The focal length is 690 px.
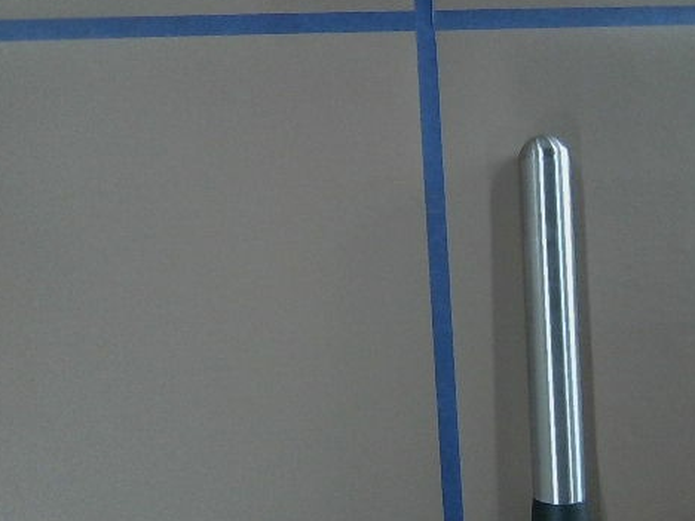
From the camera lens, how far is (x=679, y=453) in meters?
0.342

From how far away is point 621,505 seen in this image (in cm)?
34.1

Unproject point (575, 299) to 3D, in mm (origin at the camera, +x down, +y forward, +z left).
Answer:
(19, 329, -111)

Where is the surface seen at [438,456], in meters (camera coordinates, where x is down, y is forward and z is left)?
(0.097, 0.337, -0.045)

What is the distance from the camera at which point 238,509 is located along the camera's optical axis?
33.4 centimetres

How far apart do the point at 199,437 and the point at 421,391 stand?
0.354ft

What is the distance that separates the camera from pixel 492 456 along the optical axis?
0.339m

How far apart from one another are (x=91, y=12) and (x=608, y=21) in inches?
9.85

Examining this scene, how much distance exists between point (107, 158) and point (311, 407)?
0.498ft

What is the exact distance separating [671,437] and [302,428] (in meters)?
0.188

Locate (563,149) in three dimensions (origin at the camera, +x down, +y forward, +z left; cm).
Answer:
(-5.3, 32.6, -10.4)

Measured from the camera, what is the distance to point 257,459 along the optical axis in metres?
0.334

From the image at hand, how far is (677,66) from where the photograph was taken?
13.47 inches

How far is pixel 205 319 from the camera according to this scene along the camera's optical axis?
1.094 feet

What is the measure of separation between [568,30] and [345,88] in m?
0.116

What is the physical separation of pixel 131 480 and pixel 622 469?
9.50 inches

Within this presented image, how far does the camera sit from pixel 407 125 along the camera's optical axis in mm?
337

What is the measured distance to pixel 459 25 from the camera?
338mm
